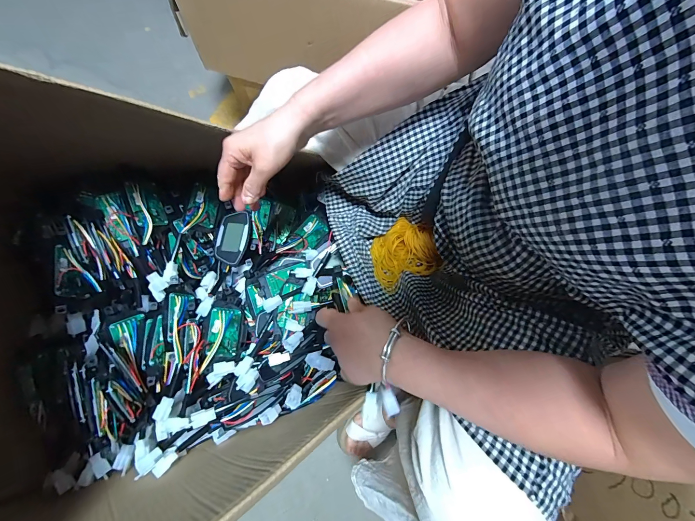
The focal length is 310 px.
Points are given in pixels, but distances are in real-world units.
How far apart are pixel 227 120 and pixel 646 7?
38.26 inches

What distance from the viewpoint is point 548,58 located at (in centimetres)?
21.2

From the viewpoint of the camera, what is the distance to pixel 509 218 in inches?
10.87

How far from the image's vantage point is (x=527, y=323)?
13.92 inches

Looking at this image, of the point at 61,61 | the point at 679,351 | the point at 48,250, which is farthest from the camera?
the point at 61,61

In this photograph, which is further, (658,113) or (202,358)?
(202,358)

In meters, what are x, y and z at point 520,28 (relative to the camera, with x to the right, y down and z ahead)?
(0.135, -0.181, 0.240)

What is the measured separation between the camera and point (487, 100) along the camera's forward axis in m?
0.28

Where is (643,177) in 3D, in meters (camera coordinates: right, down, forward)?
(0.175, -0.049, 0.182)

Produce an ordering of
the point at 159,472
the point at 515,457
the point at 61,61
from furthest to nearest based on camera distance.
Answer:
the point at 61,61
the point at 159,472
the point at 515,457

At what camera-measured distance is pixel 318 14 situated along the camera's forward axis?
1.665ft

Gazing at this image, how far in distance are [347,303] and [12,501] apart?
1.732ft

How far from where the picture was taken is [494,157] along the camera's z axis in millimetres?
271

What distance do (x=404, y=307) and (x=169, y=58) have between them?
1119mm

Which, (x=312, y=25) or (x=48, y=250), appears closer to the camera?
(x=48, y=250)

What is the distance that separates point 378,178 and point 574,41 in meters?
0.29

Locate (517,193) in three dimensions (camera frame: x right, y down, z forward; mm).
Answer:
(141, -56, 257)

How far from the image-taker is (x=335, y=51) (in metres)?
0.55

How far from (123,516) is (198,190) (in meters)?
0.46

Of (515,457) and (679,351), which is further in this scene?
(515,457)

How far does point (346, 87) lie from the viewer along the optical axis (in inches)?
13.18

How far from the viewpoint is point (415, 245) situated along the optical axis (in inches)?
20.77

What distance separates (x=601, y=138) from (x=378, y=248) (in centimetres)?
36.8
